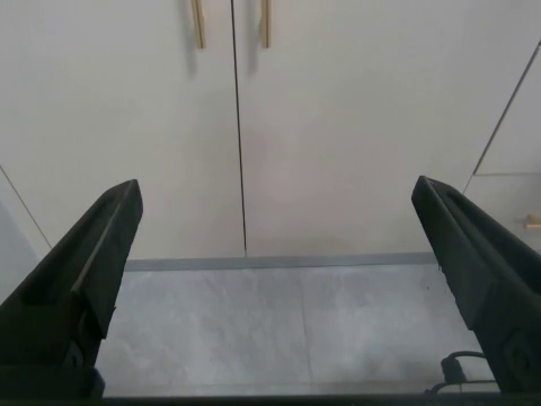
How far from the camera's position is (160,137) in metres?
0.538

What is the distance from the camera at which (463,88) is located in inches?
20.68

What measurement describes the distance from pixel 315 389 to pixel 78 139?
0.608m

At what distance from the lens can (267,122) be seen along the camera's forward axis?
53.6cm

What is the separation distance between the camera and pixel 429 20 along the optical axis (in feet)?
1.496

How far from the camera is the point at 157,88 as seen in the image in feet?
1.594

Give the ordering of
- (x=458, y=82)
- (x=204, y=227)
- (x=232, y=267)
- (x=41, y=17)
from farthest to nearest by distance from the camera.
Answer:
(x=232, y=267), (x=204, y=227), (x=458, y=82), (x=41, y=17)

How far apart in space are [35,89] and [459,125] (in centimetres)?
61.0

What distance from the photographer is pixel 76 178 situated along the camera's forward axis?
58.0 centimetres

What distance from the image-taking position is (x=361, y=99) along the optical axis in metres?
0.523

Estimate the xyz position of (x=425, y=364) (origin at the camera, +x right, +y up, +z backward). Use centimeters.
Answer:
(30.1, -31.5, -72.2)

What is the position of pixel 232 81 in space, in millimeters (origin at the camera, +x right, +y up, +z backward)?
(-51, 162, -488)

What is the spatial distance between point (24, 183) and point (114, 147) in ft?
0.583

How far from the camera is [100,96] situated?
1.600ft

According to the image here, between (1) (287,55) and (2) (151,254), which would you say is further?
(2) (151,254)

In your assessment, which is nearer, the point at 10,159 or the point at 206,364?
the point at 10,159

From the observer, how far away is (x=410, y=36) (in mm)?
468

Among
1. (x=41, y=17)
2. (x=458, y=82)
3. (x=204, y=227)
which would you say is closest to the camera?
(x=41, y=17)

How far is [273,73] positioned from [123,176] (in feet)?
0.953

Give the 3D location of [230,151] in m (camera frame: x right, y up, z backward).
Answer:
(-0.063, 0.080, -0.565)

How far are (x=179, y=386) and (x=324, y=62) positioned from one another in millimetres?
615

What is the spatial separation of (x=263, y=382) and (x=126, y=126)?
520 mm
